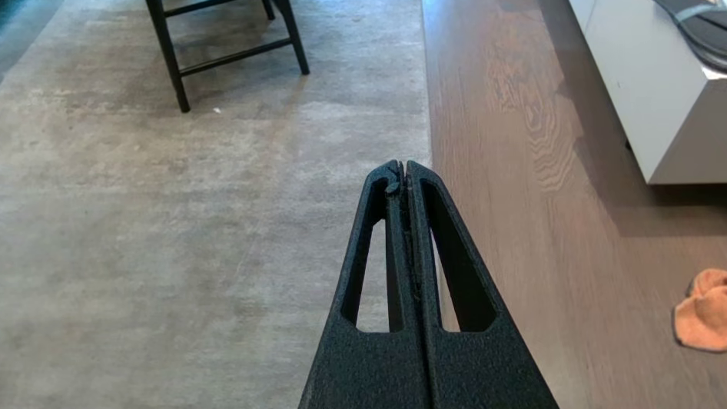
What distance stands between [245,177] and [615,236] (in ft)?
3.096

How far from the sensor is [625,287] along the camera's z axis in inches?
42.66

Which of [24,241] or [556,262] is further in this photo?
[24,241]

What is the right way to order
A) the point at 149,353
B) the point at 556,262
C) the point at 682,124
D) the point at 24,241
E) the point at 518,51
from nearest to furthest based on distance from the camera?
the point at 682,124
the point at 149,353
the point at 556,262
the point at 24,241
the point at 518,51

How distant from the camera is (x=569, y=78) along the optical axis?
1.523 meters

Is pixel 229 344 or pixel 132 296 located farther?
pixel 132 296

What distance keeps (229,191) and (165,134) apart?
0.329 meters

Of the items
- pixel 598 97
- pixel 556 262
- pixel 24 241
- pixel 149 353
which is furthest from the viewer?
pixel 598 97

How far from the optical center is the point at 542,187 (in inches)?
49.93

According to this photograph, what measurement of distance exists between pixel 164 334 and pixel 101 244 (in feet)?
1.080

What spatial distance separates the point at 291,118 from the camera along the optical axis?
1.483 m

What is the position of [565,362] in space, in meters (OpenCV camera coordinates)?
(0.406, 0.318, 0.993)

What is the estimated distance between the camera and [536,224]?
1.200 metres

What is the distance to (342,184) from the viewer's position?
4.309ft

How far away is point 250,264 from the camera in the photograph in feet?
3.870

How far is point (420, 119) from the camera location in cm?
145.0

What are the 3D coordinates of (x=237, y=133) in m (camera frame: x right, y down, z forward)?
(-0.374, -0.209, 1.460)

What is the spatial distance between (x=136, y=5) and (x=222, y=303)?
4.712ft

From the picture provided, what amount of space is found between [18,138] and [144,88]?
1.330 feet

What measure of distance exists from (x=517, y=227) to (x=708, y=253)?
0.423 m

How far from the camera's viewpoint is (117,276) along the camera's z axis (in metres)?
1.181

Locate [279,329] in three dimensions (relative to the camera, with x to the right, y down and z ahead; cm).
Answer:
(-18.4, 27.2, 107.5)

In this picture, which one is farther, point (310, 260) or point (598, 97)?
point (598, 97)
